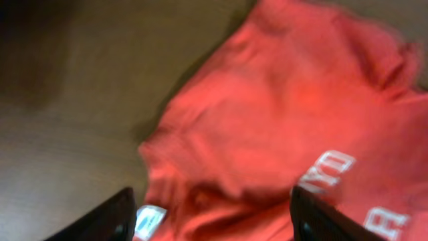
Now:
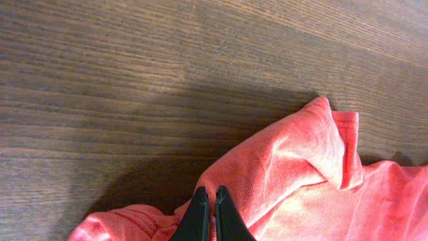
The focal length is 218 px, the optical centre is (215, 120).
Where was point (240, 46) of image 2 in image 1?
out of view
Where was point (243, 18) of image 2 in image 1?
out of view
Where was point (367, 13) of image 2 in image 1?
out of view
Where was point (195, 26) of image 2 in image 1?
out of view
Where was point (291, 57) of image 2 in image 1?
out of view
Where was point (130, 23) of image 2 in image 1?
out of view
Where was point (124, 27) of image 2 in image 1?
out of view
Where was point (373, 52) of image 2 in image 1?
out of view
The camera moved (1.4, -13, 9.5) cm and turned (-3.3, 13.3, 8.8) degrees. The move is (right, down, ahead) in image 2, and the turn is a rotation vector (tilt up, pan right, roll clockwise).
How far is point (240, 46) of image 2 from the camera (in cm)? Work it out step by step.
Match in image 1: out of view, so can't triangulate
Depth by eye ≈ 15.6 cm
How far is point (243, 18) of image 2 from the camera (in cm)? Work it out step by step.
Match in image 1: out of view, so can't triangulate
Depth by eye ≈ 15.6 cm
